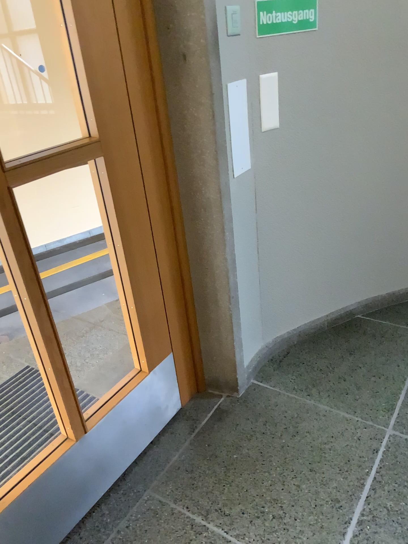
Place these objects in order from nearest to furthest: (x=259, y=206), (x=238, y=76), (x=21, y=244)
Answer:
1. (x=21, y=244)
2. (x=238, y=76)
3. (x=259, y=206)

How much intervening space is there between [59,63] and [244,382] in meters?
1.47

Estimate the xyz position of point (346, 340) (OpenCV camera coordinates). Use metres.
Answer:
(0.74, 0.38, 2.32)

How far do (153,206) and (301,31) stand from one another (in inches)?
35.2

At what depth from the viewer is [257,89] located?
170 centimetres

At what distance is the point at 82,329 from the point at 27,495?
1.34 m

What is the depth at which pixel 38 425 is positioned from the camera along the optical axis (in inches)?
79.7

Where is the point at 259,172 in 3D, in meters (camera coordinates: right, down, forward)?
(0.23, -0.39, 1.85)

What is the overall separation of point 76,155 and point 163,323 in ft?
2.56

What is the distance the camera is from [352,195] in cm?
219

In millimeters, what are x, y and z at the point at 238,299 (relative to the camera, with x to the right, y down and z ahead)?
(146, 140, 1880)

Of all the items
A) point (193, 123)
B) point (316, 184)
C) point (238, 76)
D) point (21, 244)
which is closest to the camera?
point (21, 244)

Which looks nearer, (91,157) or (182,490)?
(91,157)

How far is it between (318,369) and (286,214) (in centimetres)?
75

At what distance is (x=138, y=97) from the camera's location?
1447 millimetres

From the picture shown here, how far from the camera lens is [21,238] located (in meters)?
1.22

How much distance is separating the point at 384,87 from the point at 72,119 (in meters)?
1.43

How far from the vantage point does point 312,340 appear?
2.34 m

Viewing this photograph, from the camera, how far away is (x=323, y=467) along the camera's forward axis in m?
1.66

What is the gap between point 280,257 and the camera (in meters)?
2.11

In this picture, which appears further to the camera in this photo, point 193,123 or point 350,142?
point 350,142

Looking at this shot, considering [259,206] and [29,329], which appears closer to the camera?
[29,329]

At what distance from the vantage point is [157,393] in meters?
1.85
